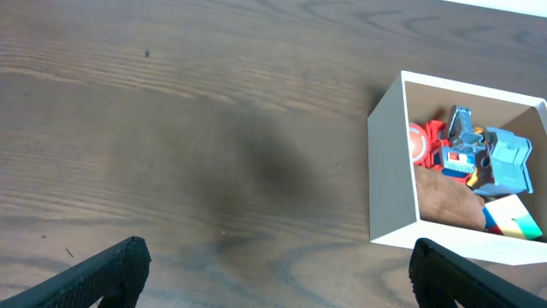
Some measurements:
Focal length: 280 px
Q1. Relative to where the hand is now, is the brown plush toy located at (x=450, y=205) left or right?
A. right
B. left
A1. A. right

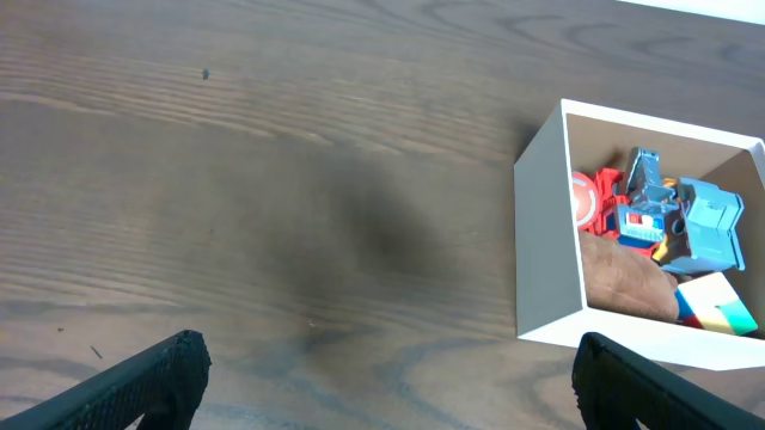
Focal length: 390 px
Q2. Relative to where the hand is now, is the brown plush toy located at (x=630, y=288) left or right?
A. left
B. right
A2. B. right

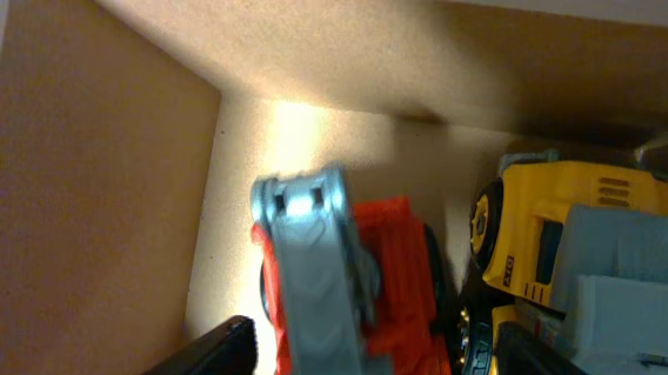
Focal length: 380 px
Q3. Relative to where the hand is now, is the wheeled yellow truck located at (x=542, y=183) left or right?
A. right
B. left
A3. A. right

